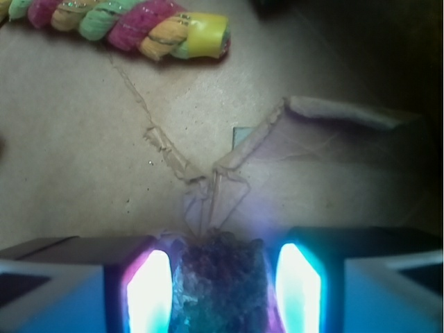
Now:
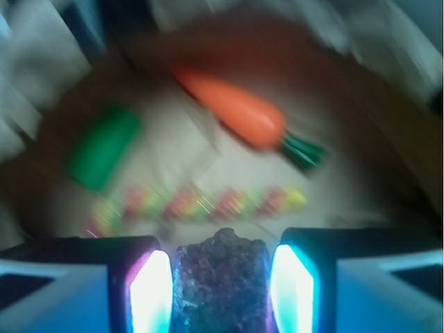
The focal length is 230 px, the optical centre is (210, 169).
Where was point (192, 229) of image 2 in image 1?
[38, 78]
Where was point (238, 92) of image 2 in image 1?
out of view
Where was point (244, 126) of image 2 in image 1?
out of view
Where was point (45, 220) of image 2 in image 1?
out of view
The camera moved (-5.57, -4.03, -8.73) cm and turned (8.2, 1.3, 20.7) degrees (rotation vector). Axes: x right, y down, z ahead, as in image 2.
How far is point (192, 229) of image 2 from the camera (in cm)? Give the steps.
Same point in image 1: (38, 78)
Lens distortion: too large to triangulate
Depth ≈ 16.5 cm
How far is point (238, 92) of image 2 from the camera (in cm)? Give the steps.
Same point in image 1: out of view, so can't triangulate
Depth ≈ 16.3 cm
